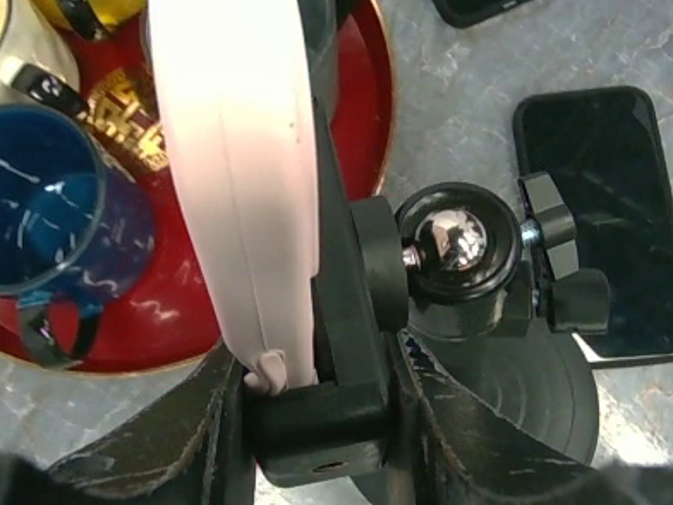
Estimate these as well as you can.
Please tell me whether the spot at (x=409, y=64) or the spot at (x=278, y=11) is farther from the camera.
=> the spot at (x=409, y=64)
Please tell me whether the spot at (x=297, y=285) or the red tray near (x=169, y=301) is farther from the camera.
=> the red tray near (x=169, y=301)
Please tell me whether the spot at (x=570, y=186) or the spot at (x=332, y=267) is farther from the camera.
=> the spot at (x=570, y=186)
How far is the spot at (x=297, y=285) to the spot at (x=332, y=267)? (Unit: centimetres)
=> 2.5 cm
